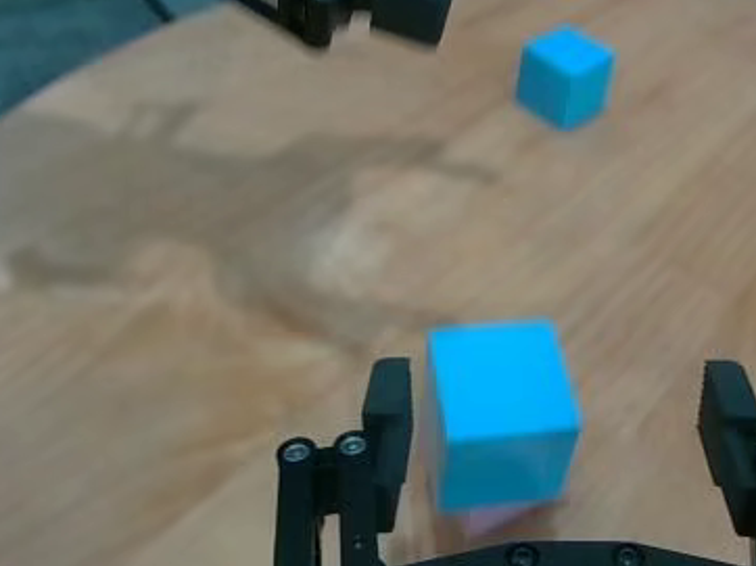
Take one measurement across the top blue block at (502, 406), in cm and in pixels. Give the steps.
Real size ~ 4.4 cm
Edges: (497, 322), (510, 509)
Size in the image = sqrt((510 - 497)**2 + (509 - 322)**2) = 187 px
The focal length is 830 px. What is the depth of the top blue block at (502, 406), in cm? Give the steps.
Depth = focal length * real size / size in the image = 830 * 4.4 / 187 = 19.5 cm
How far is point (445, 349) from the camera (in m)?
0.19
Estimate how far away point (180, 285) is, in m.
0.27
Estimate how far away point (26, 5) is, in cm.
167.8
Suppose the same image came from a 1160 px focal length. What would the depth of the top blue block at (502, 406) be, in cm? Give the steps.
Depth = focal length * real size / size in the image = 1160 * 4.4 / 187 = 27.3 cm
